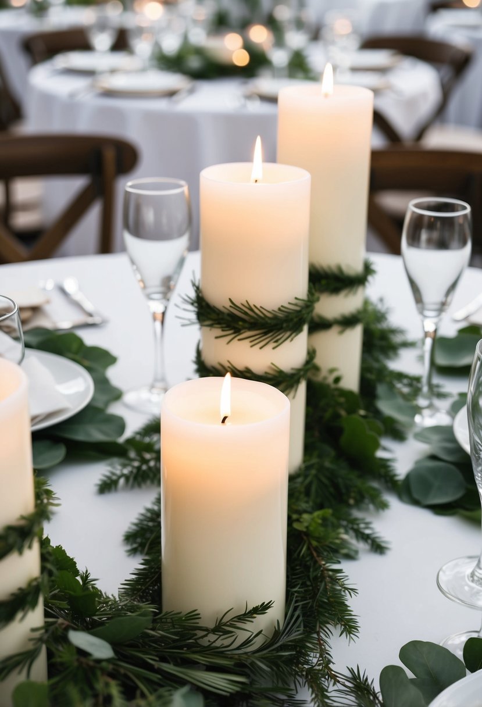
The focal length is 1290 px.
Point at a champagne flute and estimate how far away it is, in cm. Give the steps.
Pixel: (156, 261)
Edge pixels: (151, 412), (160, 177)
Apparent size = √((160 - 151)² + (412 - 177)²) = 235 px
True size ≈ 19.9 cm
Depth = focal length × true size / apparent size = 1290 × 19.9 / 235 = 109.2 cm
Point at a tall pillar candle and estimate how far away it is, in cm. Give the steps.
Pixel: (333, 200)
Edge pixels: (320, 85), (347, 386)
Apparent size = √((347 - 320)² + (386 - 85)²) = 302 px
True size ≈ 22.6 cm
Depth = focal length × true size / apparent size = 1290 × 22.6 / 302 = 96.5 cm
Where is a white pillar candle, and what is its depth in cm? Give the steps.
Pixel: (256, 264)
Edge pixels: (245, 163), (292, 470)
Apparent size = √((292 - 245)² + (470 - 163)²) = 311 px
True size ≈ 20.5 cm
Depth = focal length × true size / apparent size = 1290 × 20.5 / 311 = 85.0 cm
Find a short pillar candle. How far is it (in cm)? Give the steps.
Pixel: (225, 500)
Edge pixels: (222, 379), (225, 611)
Apparent size = √((225 - 222)² + (611 - 379)²) = 232 px
True size ≈ 13.3 cm
Depth = focal length × true size / apparent size = 1290 × 13.3 / 232 = 74.0 cm
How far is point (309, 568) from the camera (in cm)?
83.0
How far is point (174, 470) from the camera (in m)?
0.74
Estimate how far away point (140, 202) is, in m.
1.10
